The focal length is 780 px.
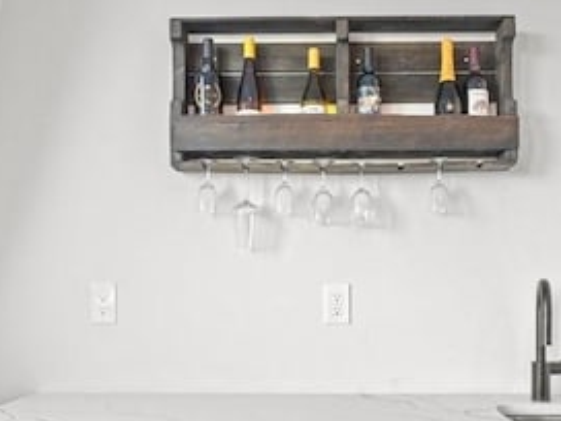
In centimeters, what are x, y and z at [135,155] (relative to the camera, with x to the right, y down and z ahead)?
(-38, -14, 211)

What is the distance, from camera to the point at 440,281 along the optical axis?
80.5 inches

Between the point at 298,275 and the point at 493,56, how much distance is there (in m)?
0.77

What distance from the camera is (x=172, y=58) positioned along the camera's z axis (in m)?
2.09

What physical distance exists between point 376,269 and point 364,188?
22cm

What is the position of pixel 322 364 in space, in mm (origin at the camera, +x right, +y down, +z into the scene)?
(113, 411, 2038)

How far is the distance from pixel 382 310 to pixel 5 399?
3.41 ft

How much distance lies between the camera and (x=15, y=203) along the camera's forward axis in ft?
6.93

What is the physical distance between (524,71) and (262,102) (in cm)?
70

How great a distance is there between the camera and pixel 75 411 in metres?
1.79

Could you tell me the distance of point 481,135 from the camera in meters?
1.90

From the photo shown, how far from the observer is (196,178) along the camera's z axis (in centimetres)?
210

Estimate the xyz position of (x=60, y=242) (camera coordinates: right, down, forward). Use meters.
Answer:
(-0.58, 0.09, 2.10)

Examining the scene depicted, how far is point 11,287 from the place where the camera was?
209 centimetres

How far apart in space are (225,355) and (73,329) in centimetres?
41

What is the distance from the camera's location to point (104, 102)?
2.13m

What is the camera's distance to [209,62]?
2025mm

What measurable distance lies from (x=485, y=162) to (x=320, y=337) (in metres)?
0.62
